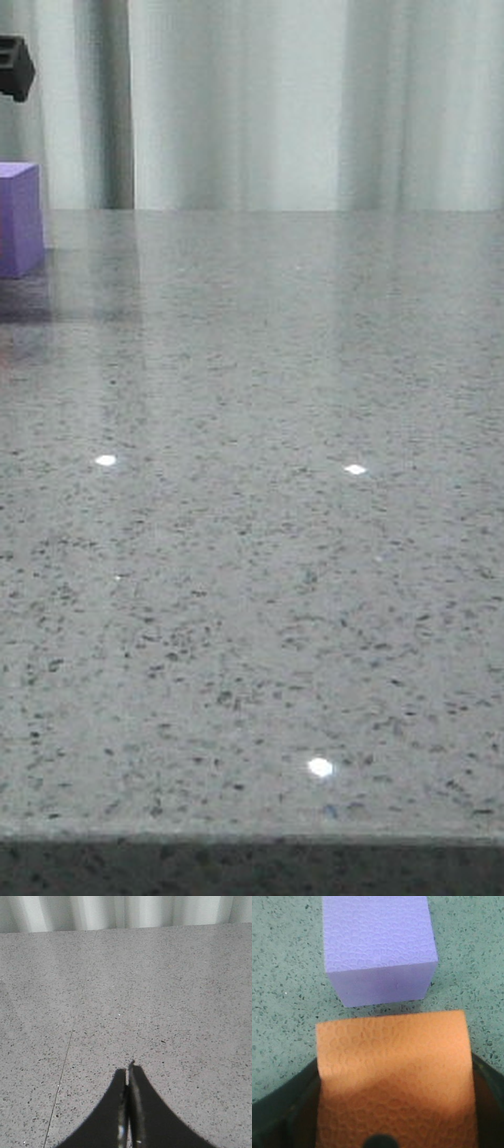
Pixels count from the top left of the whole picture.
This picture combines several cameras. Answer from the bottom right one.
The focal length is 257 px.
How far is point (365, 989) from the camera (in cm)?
16.1
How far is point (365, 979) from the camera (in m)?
0.147
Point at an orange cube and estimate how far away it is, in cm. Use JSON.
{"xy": [394, 1079], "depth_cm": 9.4}
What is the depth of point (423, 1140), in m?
0.090
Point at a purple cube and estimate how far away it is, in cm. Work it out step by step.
Position in the image: (380, 948)
Opposite edges: (324, 951), (435, 948)
Size in the image = √((435 − 324)² + (951 − 948)²) = 111 px
Physical size ≈ 6.0 cm
Distance from the camera = focal length × physical size / size in the image = 257 × 6.0 / 111 = 13.9 cm
